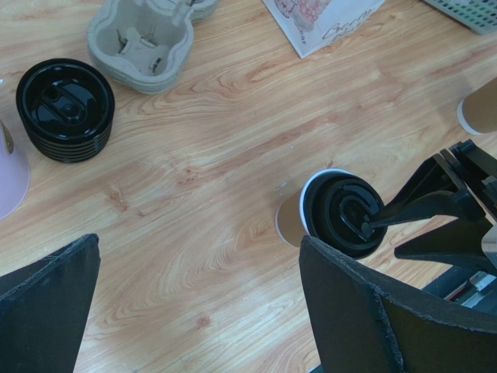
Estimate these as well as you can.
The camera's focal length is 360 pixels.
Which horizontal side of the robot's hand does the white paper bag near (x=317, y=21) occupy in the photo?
Right
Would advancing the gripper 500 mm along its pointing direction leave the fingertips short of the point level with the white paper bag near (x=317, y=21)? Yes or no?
No
